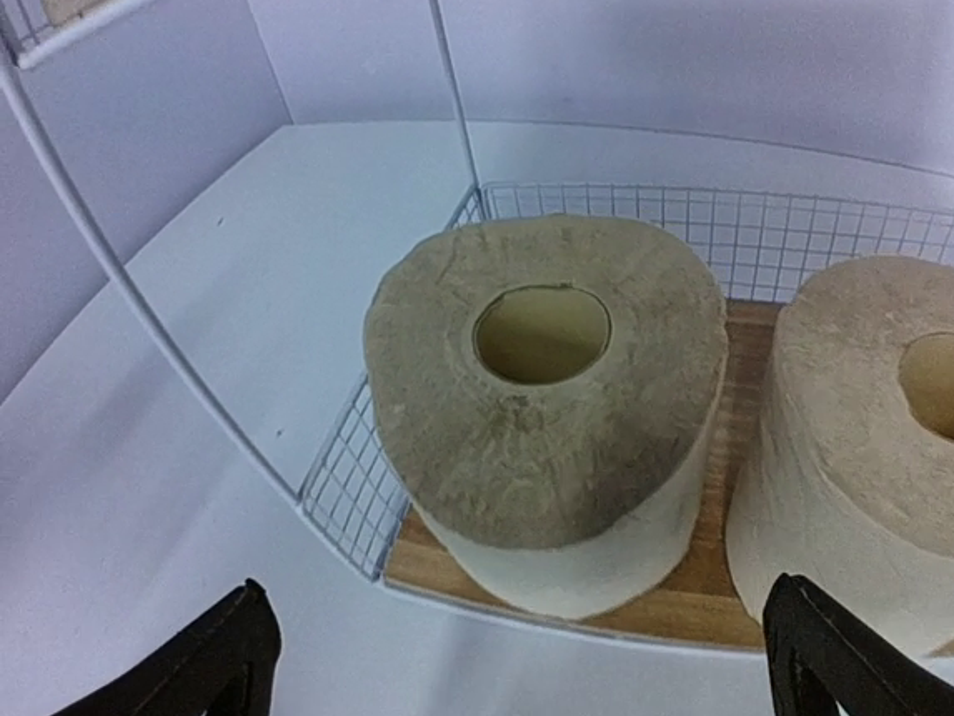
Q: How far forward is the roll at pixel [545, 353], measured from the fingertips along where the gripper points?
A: 0.098 m
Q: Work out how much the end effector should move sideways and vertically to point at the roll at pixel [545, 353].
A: right by 0.009 m, up by 0.002 m
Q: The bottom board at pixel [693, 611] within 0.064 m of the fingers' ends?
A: no
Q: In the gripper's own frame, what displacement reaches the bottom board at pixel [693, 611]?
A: right by 0.069 m, down by 0.098 m, forward by 0.069 m
